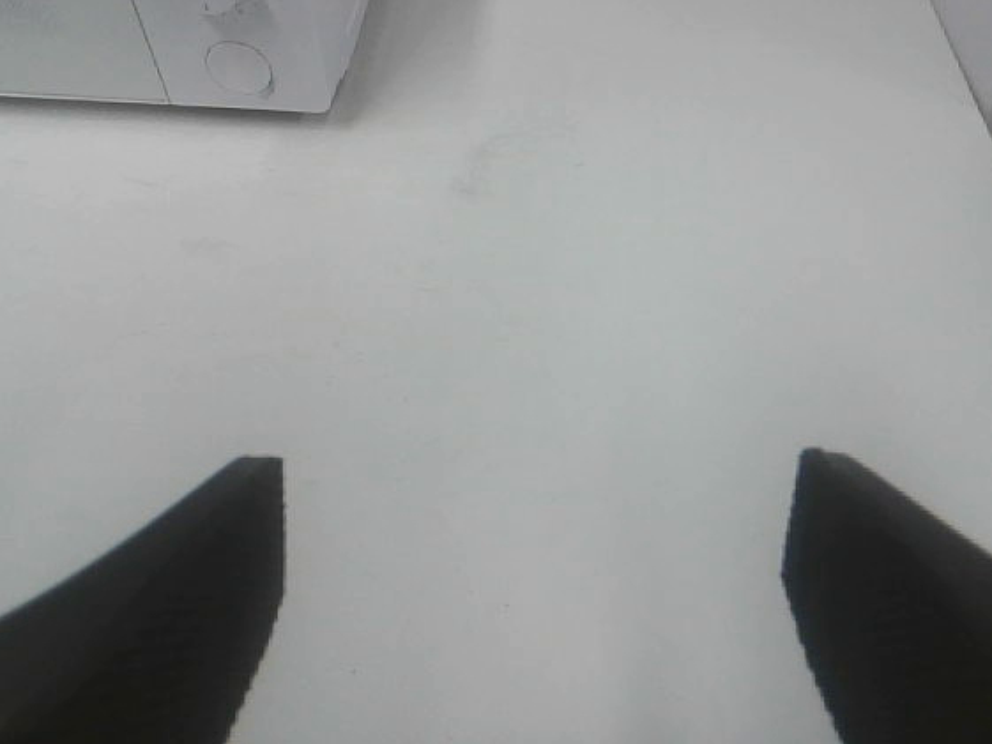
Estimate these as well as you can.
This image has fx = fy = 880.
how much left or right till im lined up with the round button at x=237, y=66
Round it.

16 centimeters left

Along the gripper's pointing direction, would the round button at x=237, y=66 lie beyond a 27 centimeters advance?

yes

